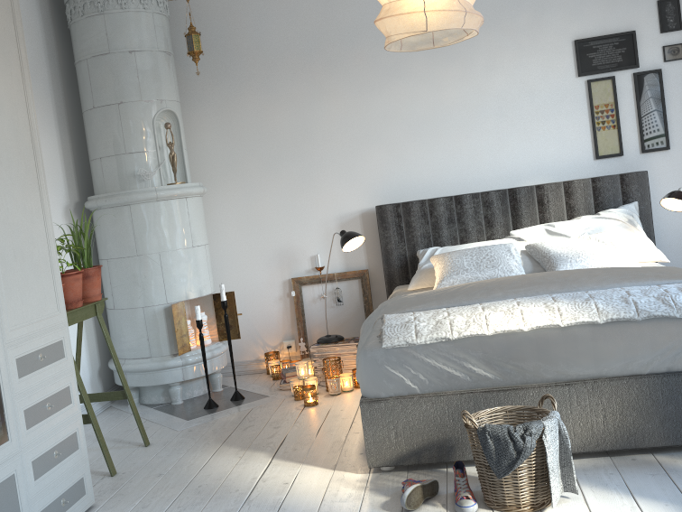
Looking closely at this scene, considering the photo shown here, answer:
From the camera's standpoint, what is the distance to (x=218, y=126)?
17.9 feet

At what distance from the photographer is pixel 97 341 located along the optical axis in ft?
16.9

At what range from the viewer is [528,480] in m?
2.74

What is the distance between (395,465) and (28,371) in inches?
58.1

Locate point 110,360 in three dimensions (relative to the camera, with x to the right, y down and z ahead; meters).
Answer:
(-1.48, 0.67, 5.09)

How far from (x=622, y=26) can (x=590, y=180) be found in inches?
38.9

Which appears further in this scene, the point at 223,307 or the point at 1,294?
the point at 223,307

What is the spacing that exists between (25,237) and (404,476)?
1.76 m

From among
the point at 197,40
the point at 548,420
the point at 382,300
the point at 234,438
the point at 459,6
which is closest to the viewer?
the point at 459,6

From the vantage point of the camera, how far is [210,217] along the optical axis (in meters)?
5.52

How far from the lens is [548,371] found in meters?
3.12

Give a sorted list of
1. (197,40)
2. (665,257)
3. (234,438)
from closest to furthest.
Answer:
1. (234,438)
2. (665,257)
3. (197,40)

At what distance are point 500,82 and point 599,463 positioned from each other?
9.25 ft

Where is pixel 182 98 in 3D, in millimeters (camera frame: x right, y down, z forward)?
(-1093, -1084, 5467)

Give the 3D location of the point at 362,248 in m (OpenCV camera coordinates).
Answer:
(0.14, -0.05, 5.40)

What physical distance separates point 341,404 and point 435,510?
1634 millimetres

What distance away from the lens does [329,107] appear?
5.34 meters

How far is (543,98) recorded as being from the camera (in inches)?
203

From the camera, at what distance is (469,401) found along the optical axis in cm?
318

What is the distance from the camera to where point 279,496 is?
125 inches

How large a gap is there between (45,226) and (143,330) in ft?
5.80

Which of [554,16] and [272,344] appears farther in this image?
[272,344]

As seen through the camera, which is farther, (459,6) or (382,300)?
(382,300)
